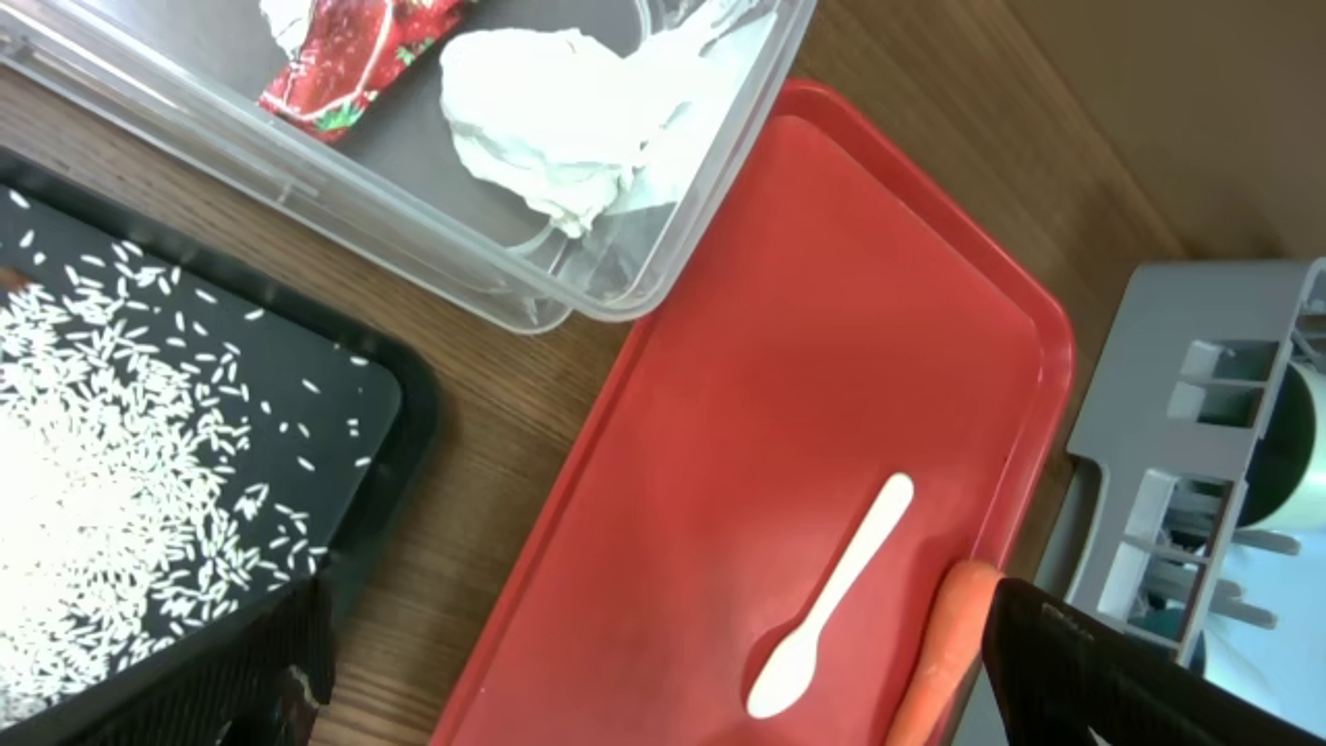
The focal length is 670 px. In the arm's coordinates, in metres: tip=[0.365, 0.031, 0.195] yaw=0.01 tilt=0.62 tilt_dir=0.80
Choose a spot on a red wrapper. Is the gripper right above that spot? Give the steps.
Red wrapper: pixel (369, 34)
Spot straight below the gripper: (440, 440)
Gap right in the picture ≈ -0.027 m
Gap up in the picture ≈ 0.153 m
Picture right, in the arm's axes = (cos(yaw), sin(yaw)) = (cos(0.01), sin(0.01)) = (1.000, 0.010)
Picture up, in the arm's axes = (-sin(yaw), cos(yaw)) = (-0.010, 1.000)
Move = gap right * picture right + gap up * picture up = -0.027 * (1.000, 0.010) + 0.153 * (-0.010, 1.000) = (-0.029, 0.153) m
Target = tip + move = (0.365, 0.031) + (-0.029, 0.153) = (0.336, 0.184) m
Length of the move = sqrt((-0.029)^2 + 0.153^2) = 0.156 m
Lined up (within 0.02 m)? 0.156 >= 0.02, so no
